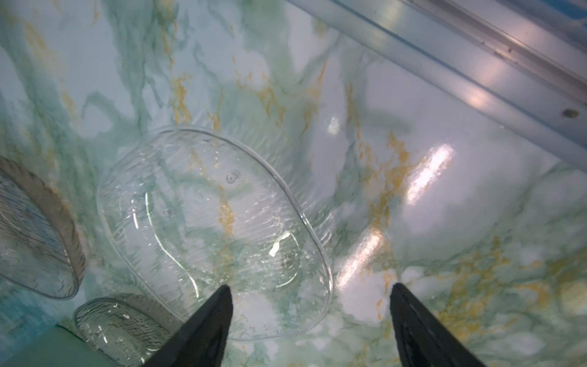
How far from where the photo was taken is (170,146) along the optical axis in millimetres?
123

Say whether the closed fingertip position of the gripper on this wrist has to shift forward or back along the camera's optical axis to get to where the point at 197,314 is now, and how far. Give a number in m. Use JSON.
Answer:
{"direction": "back", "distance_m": 0.021}

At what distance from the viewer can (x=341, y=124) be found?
0.099 meters

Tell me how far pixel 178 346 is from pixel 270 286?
3.55 inches

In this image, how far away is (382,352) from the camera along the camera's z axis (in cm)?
15.0

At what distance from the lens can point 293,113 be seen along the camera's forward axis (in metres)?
0.102

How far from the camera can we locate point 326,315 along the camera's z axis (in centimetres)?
14.6

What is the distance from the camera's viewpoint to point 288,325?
0.159 metres

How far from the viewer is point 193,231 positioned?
0.471 ft

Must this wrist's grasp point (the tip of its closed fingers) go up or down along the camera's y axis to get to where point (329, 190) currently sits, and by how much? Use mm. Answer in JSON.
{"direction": "up", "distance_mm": 45}

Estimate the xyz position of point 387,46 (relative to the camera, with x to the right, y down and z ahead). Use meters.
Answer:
(0.034, -0.051, 0.085)

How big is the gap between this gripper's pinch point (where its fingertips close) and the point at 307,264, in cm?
3.7

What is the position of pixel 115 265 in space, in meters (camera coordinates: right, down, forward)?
(-0.165, 0.070, 0.177)

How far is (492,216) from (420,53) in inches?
3.18

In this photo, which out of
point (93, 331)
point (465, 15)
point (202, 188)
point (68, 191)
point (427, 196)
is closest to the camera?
point (465, 15)

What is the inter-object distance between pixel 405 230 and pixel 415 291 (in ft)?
0.135

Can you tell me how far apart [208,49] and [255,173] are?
61 mm

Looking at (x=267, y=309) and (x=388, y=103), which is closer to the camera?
(x=388, y=103)

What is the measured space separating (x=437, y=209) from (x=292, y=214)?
0.077 m

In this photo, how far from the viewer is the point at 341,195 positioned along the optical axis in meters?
0.112

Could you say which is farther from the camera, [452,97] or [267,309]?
[267,309]

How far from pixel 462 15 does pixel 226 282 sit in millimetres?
193

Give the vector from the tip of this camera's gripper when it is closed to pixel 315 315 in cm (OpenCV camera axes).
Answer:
(0.7, 4.2, 5.4)

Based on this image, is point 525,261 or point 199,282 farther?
point 199,282

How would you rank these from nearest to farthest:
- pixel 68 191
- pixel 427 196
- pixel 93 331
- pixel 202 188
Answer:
1. pixel 427 196
2. pixel 202 188
3. pixel 68 191
4. pixel 93 331

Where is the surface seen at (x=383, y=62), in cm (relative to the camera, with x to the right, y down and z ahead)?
(3.4, -4.7, 8.7)

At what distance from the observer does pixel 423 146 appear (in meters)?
0.096
